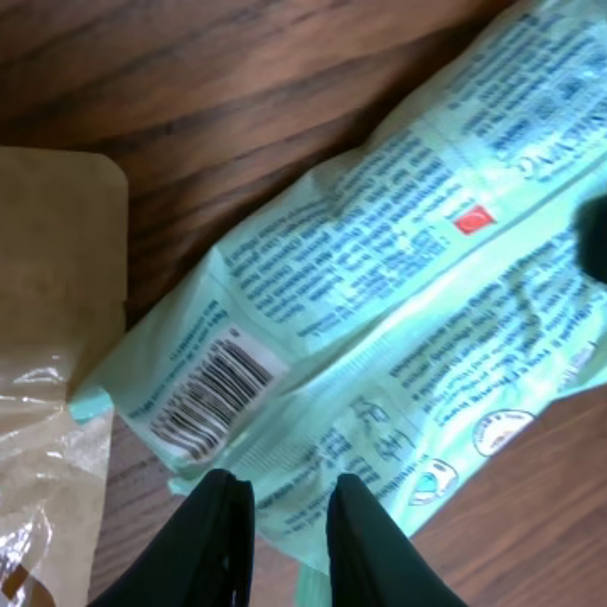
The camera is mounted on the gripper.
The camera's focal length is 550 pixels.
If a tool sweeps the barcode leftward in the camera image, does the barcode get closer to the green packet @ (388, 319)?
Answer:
no
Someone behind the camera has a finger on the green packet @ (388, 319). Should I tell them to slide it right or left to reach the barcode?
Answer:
left
